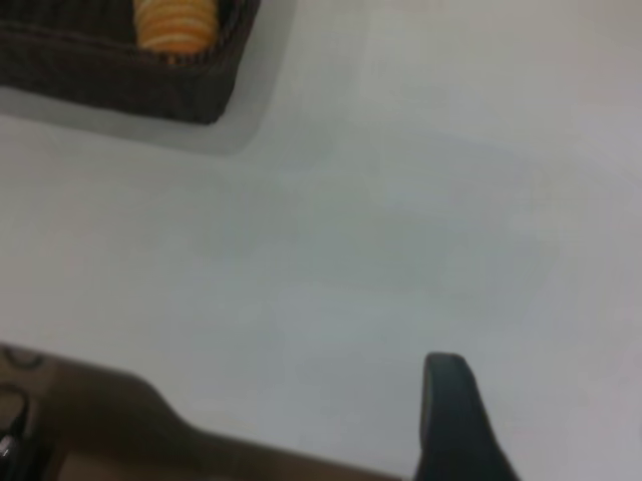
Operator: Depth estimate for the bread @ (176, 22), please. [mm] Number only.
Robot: 457
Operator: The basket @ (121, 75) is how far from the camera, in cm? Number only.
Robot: 44.0
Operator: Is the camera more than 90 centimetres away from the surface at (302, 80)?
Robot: No
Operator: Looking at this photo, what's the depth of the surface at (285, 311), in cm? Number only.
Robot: 43.8
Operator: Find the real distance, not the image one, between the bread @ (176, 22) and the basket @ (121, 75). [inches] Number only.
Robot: 2.3
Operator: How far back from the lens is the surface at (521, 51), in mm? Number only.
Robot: 533
